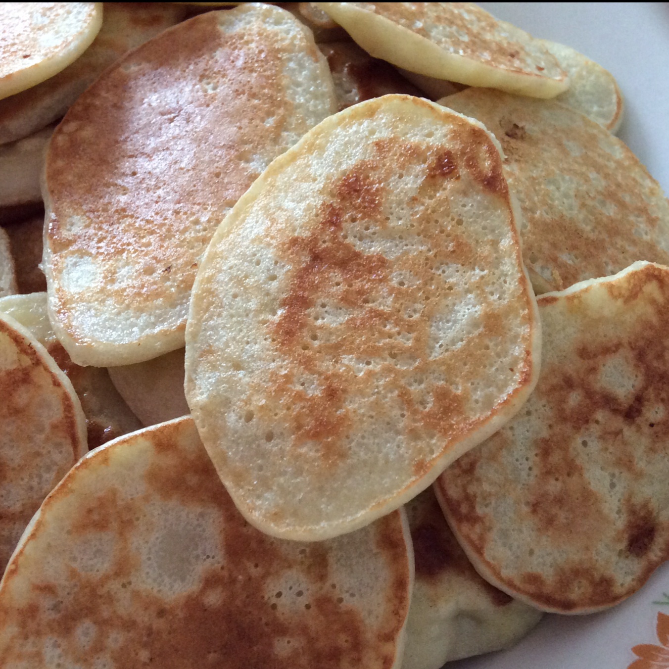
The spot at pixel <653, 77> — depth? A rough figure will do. 29 centimeters.
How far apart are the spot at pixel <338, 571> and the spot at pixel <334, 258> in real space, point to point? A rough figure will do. 6 centimeters.
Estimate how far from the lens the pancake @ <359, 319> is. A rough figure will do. 22 centimeters.
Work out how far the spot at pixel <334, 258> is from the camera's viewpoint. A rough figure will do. 22 centimeters.
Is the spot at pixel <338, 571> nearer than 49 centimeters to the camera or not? Yes.
